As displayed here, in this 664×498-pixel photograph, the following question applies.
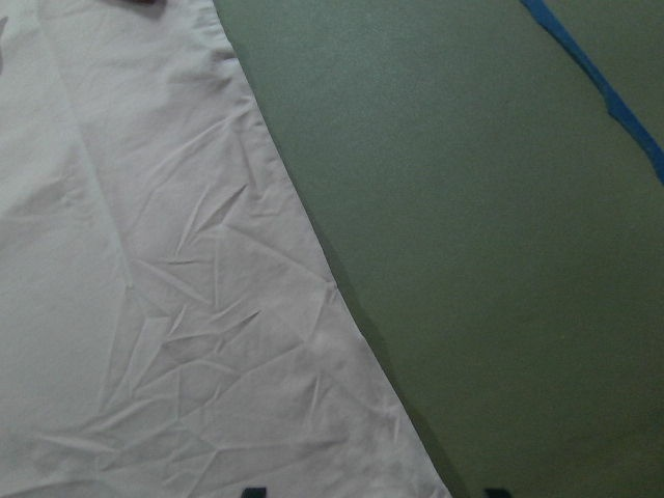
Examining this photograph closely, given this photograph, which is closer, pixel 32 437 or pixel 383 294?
pixel 383 294

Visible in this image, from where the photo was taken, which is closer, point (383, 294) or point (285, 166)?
point (383, 294)

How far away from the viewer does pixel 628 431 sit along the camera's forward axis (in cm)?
22.5

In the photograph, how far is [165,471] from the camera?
267 mm

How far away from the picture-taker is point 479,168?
0.857ft

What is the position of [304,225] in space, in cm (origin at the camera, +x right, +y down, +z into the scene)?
(-1.7, -1.2, 27.5)

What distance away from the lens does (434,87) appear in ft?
0.900

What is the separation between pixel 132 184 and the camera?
0.990 feet

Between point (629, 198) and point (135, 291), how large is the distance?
27.8cm

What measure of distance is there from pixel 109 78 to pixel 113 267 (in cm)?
12.8

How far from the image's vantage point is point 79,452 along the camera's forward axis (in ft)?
0.912

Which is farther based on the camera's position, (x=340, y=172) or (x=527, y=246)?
(x=340, y=172)

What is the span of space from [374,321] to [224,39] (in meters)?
0.201

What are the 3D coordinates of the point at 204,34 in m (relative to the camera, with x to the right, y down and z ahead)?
(-0.083, -0.138, 0.310)

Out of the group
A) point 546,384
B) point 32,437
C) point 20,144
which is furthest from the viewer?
point 20,144

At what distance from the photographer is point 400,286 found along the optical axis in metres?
0.259

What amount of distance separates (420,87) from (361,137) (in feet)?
0.145

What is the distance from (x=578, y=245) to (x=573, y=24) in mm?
124

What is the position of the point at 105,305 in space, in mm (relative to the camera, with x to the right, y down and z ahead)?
(-138, 35, 291)

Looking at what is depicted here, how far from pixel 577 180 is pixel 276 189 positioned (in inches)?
6.44

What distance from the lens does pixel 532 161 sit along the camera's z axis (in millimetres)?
256

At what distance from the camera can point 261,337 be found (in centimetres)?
26.9

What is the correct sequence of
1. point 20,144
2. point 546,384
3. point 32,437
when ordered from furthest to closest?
point 20,144
point 32,437
point 546,384
